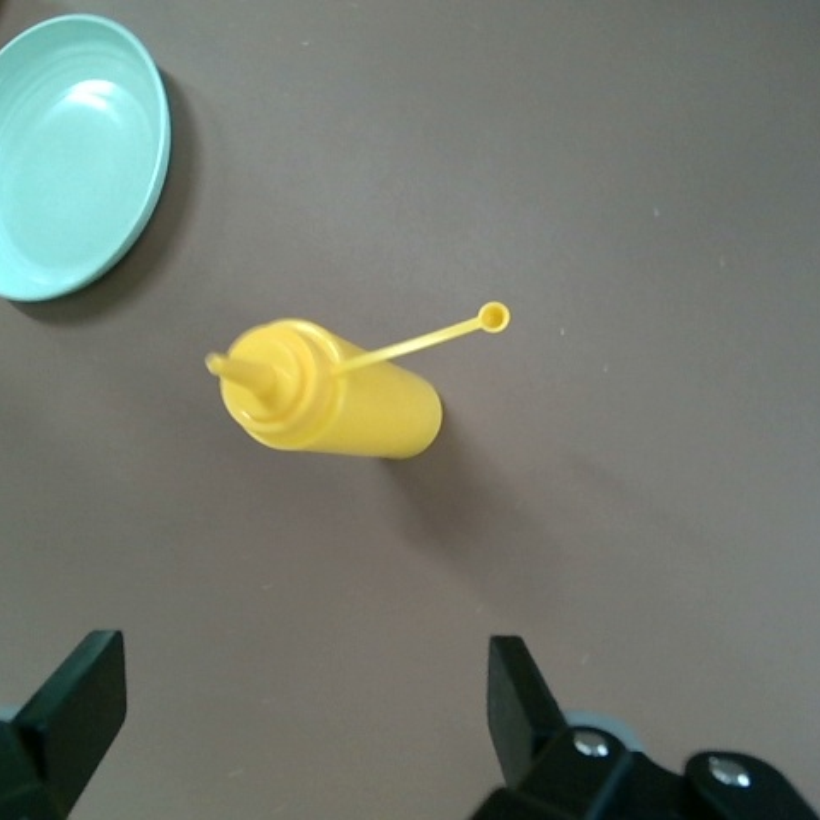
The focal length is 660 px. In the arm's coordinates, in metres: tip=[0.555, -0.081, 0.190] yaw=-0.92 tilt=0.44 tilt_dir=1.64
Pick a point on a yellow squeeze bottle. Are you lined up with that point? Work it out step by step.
Yellow squeeze bottle: at (301, 385)
Where the gripper would land: (467, 567)
Gap right in the picture ≈ -0.024 m
Gap up in the picture ≈ 0.075 m
Picture right, in the arm's axes = (cos(yaw), sin(yaw)) = (cos(-0.92), sin(-0.92)) = (0.606, -0.796)
Picture up, in the arm's axes = (-sin(yaw), cos(yaw)) = (0.796, 0.606)
Move = gap right × picture right + gap up × picture up = -0.024 × (0.606, -0.796) + 0.075 × (0.796, 0.606) = (0.045, 0.065) m
Goal = tip + move = (0.555, -0.081) + (0.045, 0.065) = (0.600, -0.016) m
Distance to move = √(0.045² + 0.065²) = 0.079 m
Lined up (within 0.02 m)? 0.079 ≥ 0.02, so no
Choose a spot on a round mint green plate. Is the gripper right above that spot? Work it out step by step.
Round mint green plate: at (57, 152)
Where the gripper would land: (467, 567)
Gap right in the picture ≈ -0.284 m
Gap up in the picture ≈ 0.283 m
Picture right, in the arm's axes = (cos(yaw), sin(yaw)) = (cos(-0.92), sin(-0.92)) = (0.606, -0.796)
Picture up, in the arm's axes = (-sin(yaw), cos(yaw)) = (0.796, 0.606)
Move = gap right × picture right + gap up × picture up = -0.284 × (0.606, -0.796) + 0.283 × (0.796, 0.606) = (0.053, 0.398) m
Goal = tip + move = (0.555, -0.081) + (0.053, 0.398) = (0.608, 0.317) m
Distance to move = √(0.053² + 0.398²) = 0.402 m
Lined up (within 0.02 m)? 0.402 ≥ 0.02, so no
